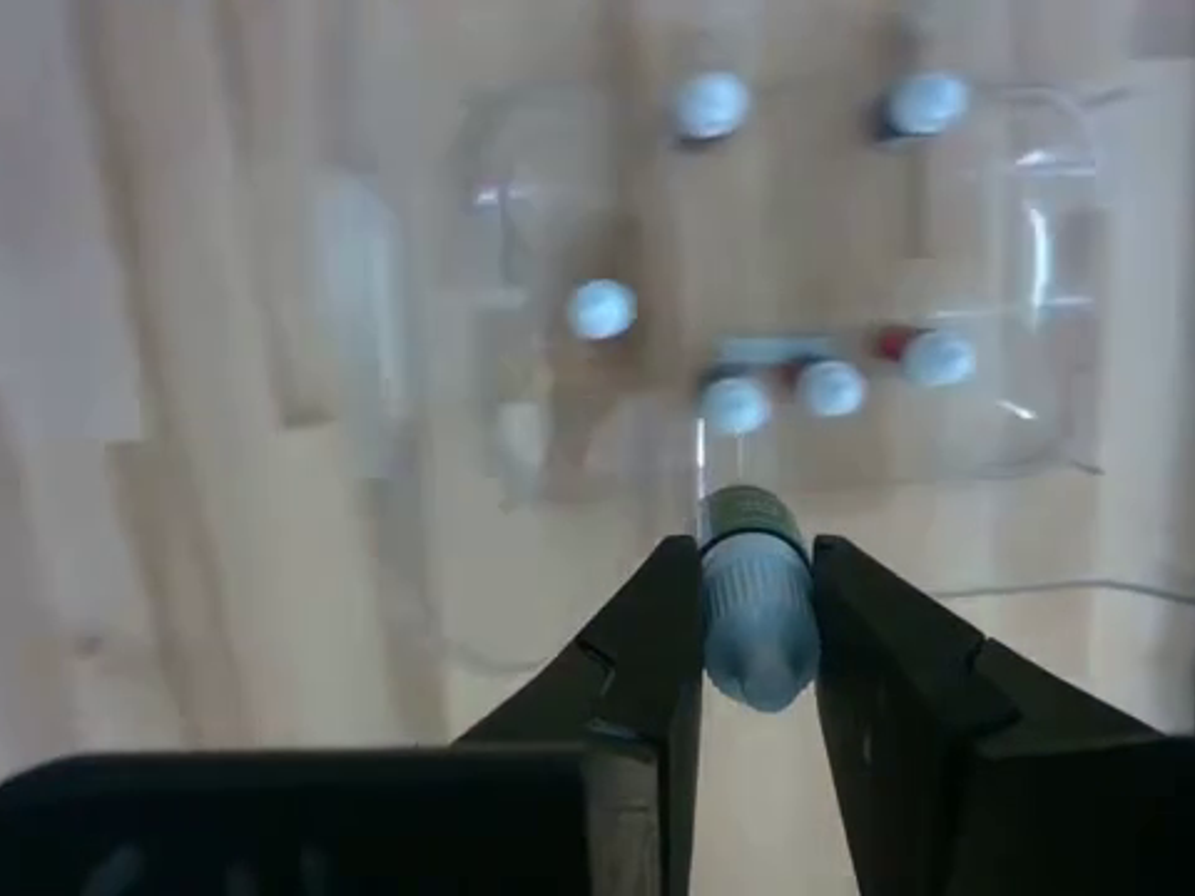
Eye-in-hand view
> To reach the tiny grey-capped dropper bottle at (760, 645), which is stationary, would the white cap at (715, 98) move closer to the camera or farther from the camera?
closer
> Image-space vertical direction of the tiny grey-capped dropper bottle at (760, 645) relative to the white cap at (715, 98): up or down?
down
